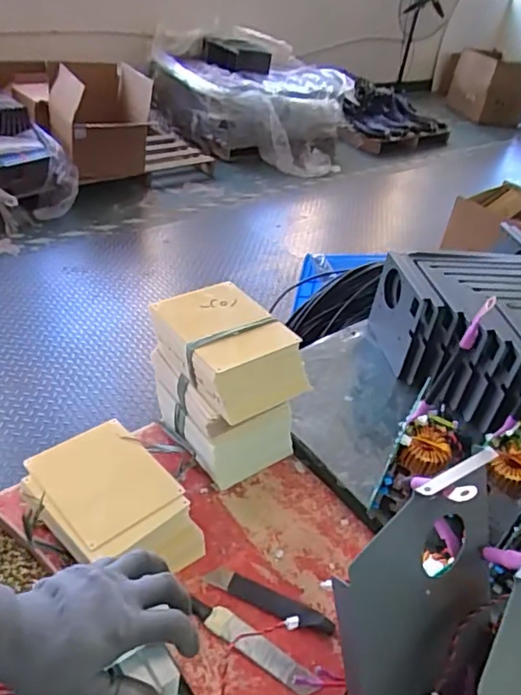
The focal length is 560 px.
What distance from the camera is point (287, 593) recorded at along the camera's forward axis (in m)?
0.622

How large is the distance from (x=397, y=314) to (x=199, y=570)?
527mm

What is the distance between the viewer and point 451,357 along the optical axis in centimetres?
85.0

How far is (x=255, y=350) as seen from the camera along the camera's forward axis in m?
0.641

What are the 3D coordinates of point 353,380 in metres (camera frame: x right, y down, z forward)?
(0.156, 0.056, 0.926)

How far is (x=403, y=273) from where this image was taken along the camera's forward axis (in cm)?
92.9

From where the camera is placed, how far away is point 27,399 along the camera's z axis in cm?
196.7

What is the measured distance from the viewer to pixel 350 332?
3.374ft

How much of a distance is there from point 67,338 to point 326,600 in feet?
6.301

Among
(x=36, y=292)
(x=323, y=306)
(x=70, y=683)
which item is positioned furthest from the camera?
(x=36, y=292)

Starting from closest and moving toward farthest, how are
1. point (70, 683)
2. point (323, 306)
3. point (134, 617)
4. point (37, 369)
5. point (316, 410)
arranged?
point (70, 683) < point (134, 617) < point (316, 410) < point (323, 306) < point (37, 369)

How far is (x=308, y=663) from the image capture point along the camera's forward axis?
1.861 ft

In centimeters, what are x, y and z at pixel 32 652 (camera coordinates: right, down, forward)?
(-14.0, 18.8, 34.3)

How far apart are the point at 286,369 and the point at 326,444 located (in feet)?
0.592

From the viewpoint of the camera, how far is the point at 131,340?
2.301 meters

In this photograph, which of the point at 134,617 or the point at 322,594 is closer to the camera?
the point at 134,617

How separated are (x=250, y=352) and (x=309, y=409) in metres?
0.238

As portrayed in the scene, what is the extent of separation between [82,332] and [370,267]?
1348 mm

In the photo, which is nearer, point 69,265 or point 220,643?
point 220,643

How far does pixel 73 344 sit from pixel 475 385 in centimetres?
178.0

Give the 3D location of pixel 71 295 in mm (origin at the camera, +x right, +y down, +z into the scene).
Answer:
(-875, -241, 2574)

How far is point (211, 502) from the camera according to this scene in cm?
71.0
